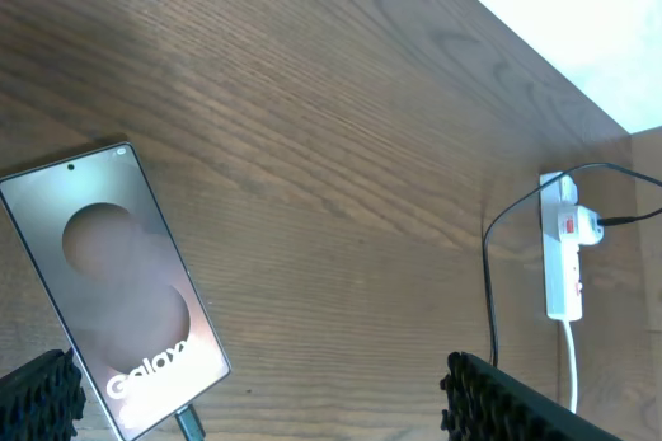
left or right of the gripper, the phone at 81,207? left
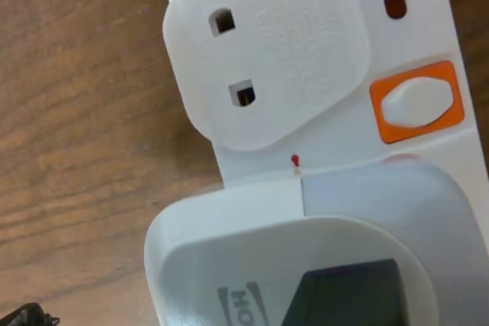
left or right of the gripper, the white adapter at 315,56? right
